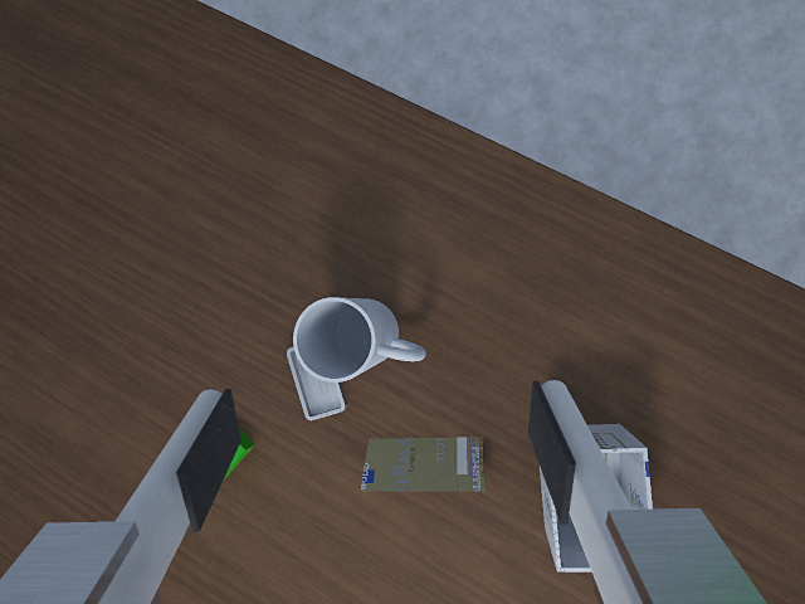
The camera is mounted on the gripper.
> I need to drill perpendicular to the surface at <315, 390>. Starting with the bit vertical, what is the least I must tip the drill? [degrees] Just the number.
0
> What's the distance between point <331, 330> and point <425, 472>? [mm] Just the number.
166
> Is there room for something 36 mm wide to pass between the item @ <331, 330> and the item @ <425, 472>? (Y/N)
Y
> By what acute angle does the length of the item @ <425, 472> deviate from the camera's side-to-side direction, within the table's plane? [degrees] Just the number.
3
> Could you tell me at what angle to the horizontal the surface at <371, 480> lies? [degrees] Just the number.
50
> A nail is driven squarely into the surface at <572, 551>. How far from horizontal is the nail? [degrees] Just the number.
0
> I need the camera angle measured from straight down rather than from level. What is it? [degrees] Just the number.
9
